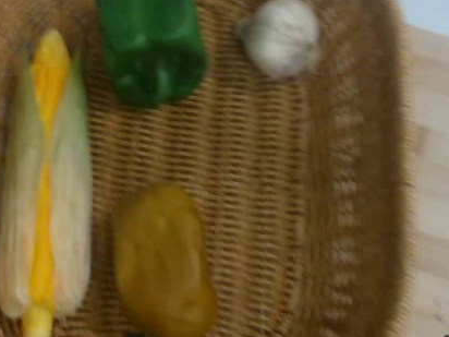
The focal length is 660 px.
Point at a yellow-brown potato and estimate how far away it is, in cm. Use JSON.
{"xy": [164, 261], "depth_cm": 36.1}
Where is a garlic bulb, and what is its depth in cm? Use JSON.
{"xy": [280, 34], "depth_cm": 40.2}
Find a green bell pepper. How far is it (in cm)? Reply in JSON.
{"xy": [149, 33], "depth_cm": 38.4}
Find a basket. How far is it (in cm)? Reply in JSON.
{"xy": [365, 169], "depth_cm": 38.1}
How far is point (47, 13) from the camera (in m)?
0.444
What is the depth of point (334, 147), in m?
0.409
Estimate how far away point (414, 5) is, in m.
0.474
